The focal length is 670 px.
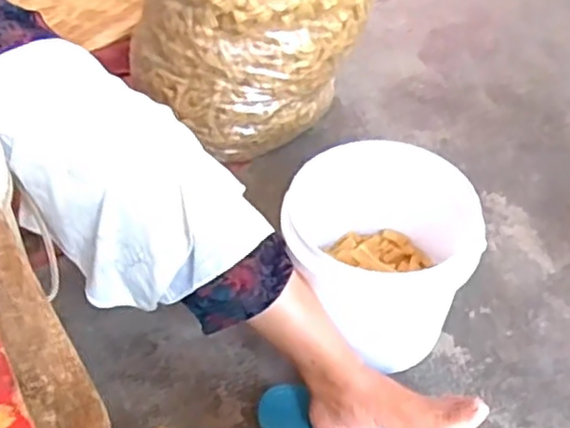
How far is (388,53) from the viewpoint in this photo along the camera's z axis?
141.4 cm

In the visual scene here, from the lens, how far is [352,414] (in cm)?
79.5

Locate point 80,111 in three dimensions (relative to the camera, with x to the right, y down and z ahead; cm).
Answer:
(-22.3, -11.4, 75.0)

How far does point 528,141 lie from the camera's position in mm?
1225

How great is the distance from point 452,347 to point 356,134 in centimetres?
47.4

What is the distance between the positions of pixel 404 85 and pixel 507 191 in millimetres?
340

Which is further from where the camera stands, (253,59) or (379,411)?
(253,59)

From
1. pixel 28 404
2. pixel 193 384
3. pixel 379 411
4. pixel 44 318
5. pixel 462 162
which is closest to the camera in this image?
pixel 28 404

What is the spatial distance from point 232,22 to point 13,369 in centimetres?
71.2

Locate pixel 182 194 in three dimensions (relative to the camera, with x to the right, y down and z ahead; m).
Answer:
(-0.112, -0.022, 0.758)

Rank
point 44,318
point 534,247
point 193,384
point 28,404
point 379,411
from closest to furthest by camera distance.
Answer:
point 28,404 < point 44,318 < point 379,411 < point 193,384 < point 534,247

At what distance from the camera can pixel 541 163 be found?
3.920 ft

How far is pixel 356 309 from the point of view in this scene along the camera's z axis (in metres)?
0.83

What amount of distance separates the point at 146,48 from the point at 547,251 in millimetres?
752

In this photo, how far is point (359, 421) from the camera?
0.79 metres

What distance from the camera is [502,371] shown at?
36.01 inches

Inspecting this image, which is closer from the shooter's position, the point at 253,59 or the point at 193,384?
the point at 193,384

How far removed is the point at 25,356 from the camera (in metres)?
0.45

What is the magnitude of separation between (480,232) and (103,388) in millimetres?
528

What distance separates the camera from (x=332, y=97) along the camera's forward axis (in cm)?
129.5

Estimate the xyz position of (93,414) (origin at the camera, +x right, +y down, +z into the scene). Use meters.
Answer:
(-0.113, 0.118, 0.420)

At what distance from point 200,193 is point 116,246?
12.8 cm

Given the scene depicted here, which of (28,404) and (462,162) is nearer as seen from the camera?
(28,404)
